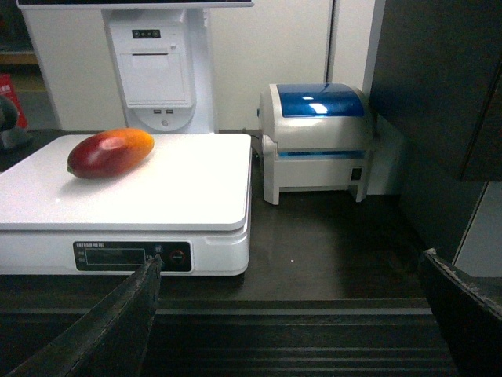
Say whether the arm needs to shift left or right to align with the checkout located at (x=313, y=260). Answer: right
How far should the end effector advance along its axis to be level with the checkout located at (x=313, y=260), in centimetres? Answer: 24.3
